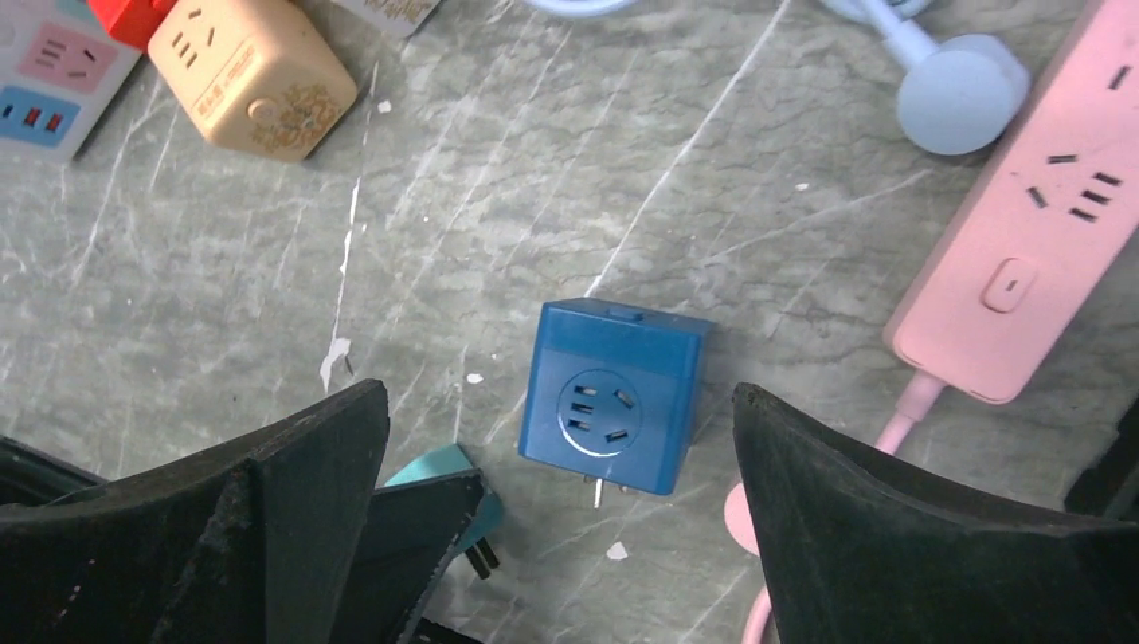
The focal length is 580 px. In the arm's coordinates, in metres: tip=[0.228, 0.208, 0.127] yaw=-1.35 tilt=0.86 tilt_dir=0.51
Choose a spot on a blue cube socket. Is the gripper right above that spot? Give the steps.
Blue cube socket: at (618, 354)
Going straight down, the gripper lands at: (616, 364)
Gap right in the image ≈ 0.000 m
Gap up in the image ≈ 0.003 m
Image right, in the arm's axes = (cos(yaw), sin(yaw)) = (cos(-1.35), sin(-1.35)) = (0.219, -0.976)
Image up, in the arm's axes = (-sin(yaw), cos(yaw)) = (0.976, 0.219)
Move = gap right · image right + gap up · image up = 0.000 · (0.219, -0.976) + 0.003 · (0.976, 0.219) = (0.003, 0.001) m
Goal = tip + move = (0.228, 0.208) + (0.003, 0.001) = (0.231, 0.209) m
Distance to move = √(0.003² + 0.001²) = 0.003 m
Lined up (within 0.02 m)? 0.003 < 0.02, so yes
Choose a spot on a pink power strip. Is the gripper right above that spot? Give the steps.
Pink power strip: at (1045, 220)
Going straight down, the gripper lands at: (616, 364)
Gap right in the image ≈ 0.137 m
Gap up in the image ≈ 0.049 m
Image right, in the arm's axes = (cos(yaw), sin(yaw)) = (cos(-1.35), sin(-1.35)) = (0.219, -0.976)
Image up, in the arm's axes = (-sin(yaw), cos(yaw)) = (0.976, 0.219)
Move = gap right · image right + gap up · image up = 0.137 · (0.219, -0.976) + 0.049 · (0.976, 0.219) = (0.078, -0.123) m
Goal = tip + move = (0.228, 0.208) + (0.078, -0.123) = (0.306, 0.085) m
Distance to move = √(0.078² + (-0.123)²) = 0.146 m
Lined up (within 0.02 m)? 0.146 ≥ 0.02, so no
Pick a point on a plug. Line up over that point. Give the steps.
Plug: at (247, 63)
Going straight down, the gripper lands at: (616, 364)
Gap right in the image ≈ -0.158 m
Gap up in the image ≈ 0.121 m
Image right, in the arm's axes = (cos(yaw), sin(yaw)) = (cos(-1.35), sin(-1.35)) = (0.219, -0.976)
Image up, in the arm's axes = (-sin(yaw), cos(yaw)) = (0.976, 0.219)
Move = gap right · image right + gap up · image up = -0.158 · (0.219, -0.976) + 0.121 · (0.976, 0.219) = (0.083, 0.181) m
Goal = tip + move = (0.228, 0.208) + (0.083, 0.181) = (0.311, 0.389) m
Distance to move = √(0.083² + 0.181²) = 0.199 m
Already lined up (within 0.02 m)? 0.199 ≥ 0.02, so no
